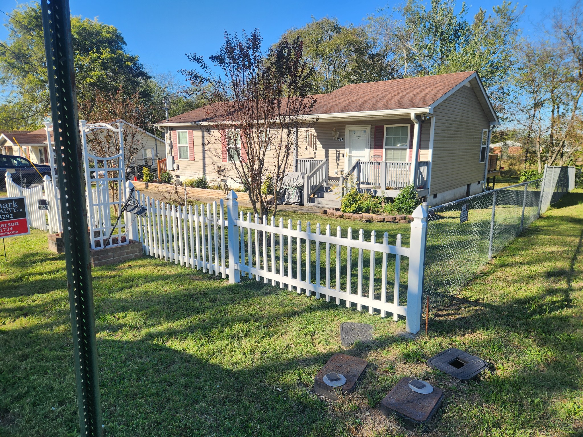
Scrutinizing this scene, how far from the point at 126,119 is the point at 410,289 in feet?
41.0

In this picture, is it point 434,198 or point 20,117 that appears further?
point 20,117

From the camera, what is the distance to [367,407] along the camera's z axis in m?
2.82

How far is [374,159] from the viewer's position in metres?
13.9

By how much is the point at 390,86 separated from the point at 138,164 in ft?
64.8

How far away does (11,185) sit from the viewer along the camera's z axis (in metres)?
9.58

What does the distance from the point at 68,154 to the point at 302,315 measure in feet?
11.1

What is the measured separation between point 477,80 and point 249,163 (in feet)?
39.0

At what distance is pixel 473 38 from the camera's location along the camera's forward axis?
27250 millimetres

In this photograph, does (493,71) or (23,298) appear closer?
(23,298)

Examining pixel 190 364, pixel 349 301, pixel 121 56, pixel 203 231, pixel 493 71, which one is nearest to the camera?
pixel 190 364

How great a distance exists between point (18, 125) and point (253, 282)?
45221 mm

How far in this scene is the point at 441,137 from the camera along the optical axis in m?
13.3

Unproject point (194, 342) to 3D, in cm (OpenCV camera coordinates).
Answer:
(-98, 126, 374)

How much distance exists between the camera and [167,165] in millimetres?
19406

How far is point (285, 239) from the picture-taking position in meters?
8.39

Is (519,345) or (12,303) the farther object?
(12,303)

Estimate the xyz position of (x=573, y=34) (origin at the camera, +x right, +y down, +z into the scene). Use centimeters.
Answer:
(1539, -1003, 2008)

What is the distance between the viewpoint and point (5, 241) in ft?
26.4

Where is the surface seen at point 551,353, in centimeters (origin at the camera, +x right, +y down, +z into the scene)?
(251, 130, 355)

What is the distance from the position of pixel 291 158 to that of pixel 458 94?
693cm

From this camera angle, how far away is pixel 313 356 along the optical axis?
3.51 meters

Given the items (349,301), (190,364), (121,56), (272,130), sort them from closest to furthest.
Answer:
(190,364) < (349,301) < (272,130) < (121,56)
